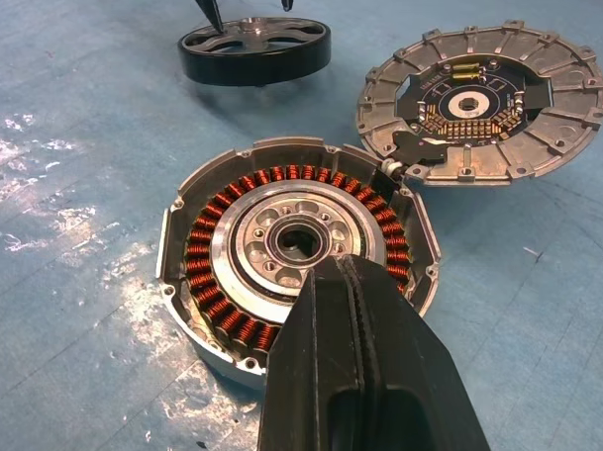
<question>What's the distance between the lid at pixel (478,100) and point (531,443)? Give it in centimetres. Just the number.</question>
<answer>13.2</answer>
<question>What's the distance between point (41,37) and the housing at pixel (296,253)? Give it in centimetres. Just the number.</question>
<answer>24.7</answer>
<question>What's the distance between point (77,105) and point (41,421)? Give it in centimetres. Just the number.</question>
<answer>16.7</answer>
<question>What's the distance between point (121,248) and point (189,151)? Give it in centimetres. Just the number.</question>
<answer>6.2</answer>
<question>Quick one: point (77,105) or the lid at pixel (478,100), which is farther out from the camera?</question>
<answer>point (77,105)</answer>
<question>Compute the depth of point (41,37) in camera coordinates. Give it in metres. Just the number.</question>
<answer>0.256</answer>
